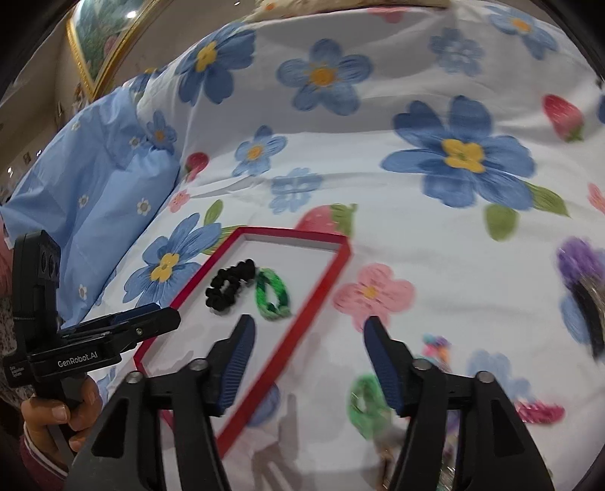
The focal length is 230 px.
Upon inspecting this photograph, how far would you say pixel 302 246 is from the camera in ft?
1.06

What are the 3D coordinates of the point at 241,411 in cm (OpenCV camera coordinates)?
(-5.7, 13.2, 16.5)

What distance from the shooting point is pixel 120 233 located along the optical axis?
1.649 feet

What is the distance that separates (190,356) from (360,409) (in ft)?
0.72

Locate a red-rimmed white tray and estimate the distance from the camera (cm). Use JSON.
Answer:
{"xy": [321, 280], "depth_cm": 23.4}

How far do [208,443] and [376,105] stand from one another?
0.48 meters

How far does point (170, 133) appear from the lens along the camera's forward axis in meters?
0.55

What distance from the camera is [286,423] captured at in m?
0.17

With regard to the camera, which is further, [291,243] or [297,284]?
[291,243]

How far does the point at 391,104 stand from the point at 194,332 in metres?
0.49

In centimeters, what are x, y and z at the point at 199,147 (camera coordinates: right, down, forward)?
(-30.7, -31.8, 55.6)

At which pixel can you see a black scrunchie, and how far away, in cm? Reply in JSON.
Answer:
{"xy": [227, 284], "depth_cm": 31.2}

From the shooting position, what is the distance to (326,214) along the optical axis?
33.4 cm

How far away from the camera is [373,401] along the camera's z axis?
153 mm

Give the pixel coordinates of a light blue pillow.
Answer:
[95, 196]

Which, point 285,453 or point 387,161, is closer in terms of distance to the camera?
point 285,453

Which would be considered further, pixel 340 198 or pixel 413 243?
pixel 340 198

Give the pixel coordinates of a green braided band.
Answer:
(270, 294)

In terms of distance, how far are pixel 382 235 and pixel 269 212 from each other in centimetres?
22.6

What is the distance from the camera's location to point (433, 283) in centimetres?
21.0

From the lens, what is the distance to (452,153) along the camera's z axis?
309 mm
